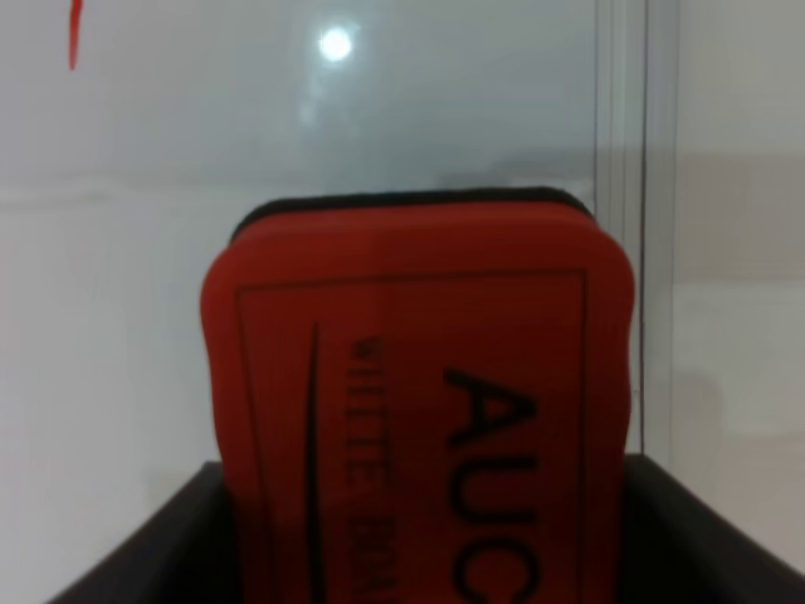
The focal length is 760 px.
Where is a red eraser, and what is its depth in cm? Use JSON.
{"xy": [415, 403], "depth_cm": 9.0}
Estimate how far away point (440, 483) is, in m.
0.093
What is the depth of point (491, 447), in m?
0.092
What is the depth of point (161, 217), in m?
0.186
